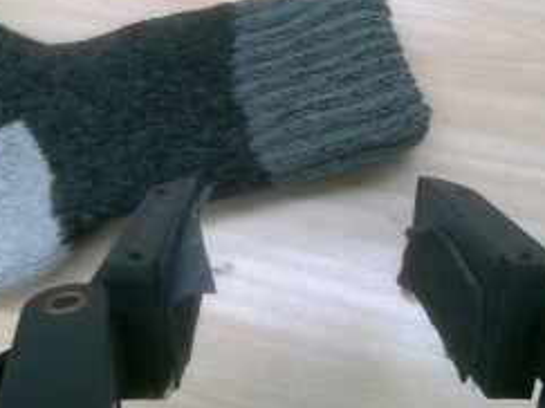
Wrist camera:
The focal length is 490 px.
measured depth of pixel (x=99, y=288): 7 centimetres
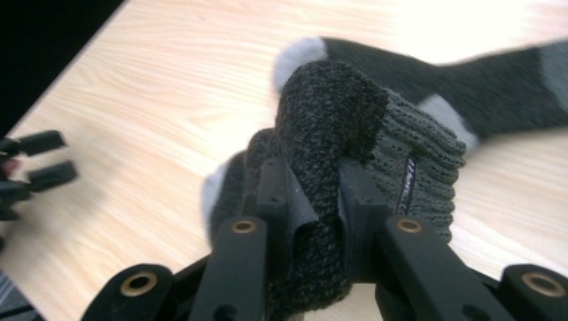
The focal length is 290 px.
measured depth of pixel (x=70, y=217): 34 centimetres
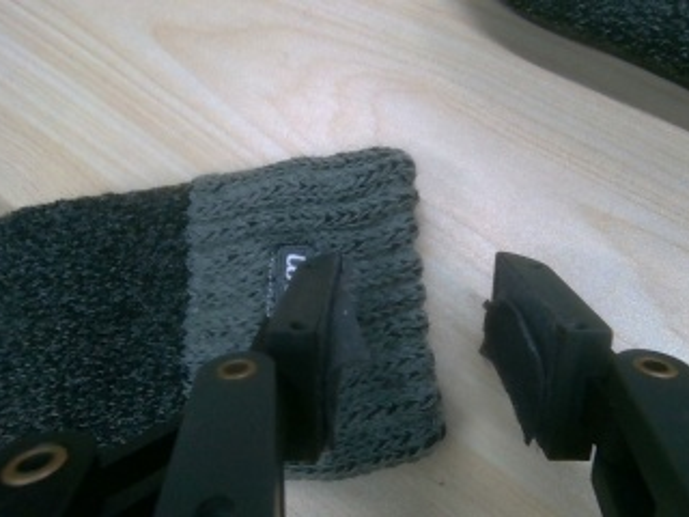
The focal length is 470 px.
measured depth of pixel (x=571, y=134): 13 centimetres
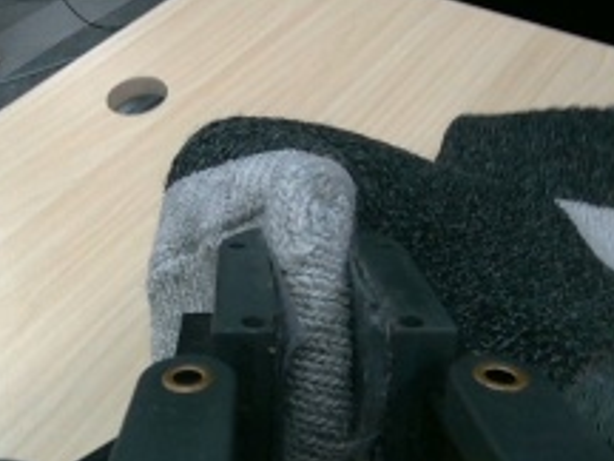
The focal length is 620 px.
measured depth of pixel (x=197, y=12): 55 centimetres
